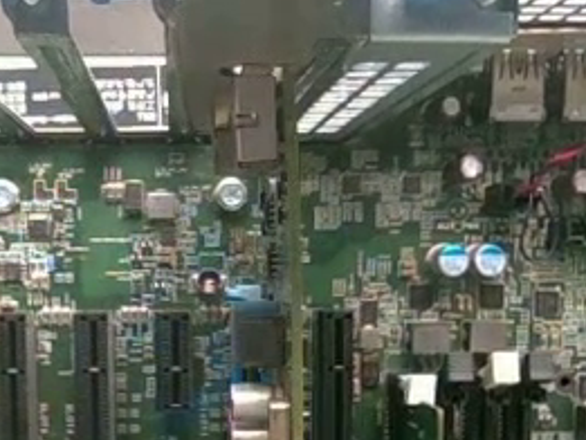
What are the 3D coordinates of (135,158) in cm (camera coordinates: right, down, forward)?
(-4.1, -1.6, 22.8)

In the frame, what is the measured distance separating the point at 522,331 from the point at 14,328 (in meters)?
0.132

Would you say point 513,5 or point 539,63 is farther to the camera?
point 539,63

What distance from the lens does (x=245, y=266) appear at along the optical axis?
9.06 inches

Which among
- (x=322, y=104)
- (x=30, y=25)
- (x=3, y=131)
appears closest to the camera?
(x=30, y=25)

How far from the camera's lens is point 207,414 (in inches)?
8.94

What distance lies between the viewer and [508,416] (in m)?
0.233

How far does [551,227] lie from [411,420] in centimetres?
6.5

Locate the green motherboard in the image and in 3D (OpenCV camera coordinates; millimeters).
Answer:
(95,230), at (-51, 3, 226)

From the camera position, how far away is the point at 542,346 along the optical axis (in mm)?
239

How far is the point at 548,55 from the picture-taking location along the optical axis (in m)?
0.225

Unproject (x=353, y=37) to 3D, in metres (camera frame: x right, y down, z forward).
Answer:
(0.008, -0.025, 0.128)

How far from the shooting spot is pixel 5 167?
224 millimetres

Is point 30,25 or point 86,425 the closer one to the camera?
point 30,25

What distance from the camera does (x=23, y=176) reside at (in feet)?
0.735

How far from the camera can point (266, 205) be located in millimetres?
230

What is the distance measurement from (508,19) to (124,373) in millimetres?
139

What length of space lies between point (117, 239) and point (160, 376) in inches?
1.46
